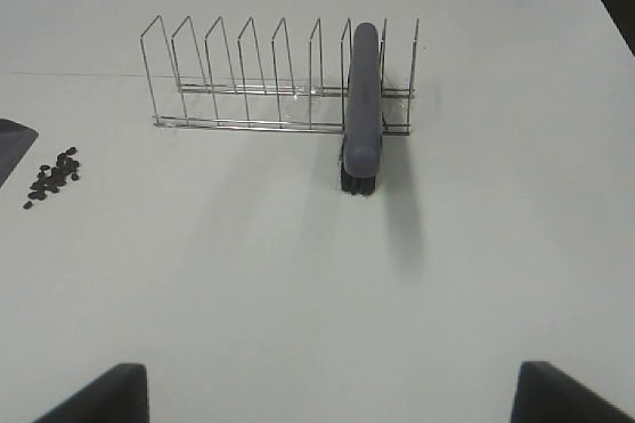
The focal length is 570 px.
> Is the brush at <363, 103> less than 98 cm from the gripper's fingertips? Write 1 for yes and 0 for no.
1
